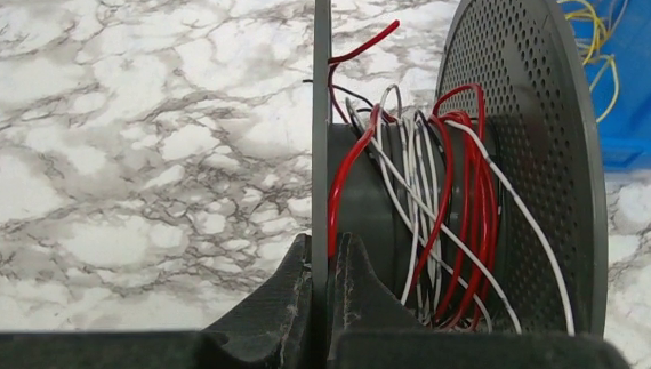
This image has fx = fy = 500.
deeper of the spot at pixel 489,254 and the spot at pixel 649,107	the spot at pixel 649,107
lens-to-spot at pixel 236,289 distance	18in
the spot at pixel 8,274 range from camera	18in
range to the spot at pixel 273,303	4in
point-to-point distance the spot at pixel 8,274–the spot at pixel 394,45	18in
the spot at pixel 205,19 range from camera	24in
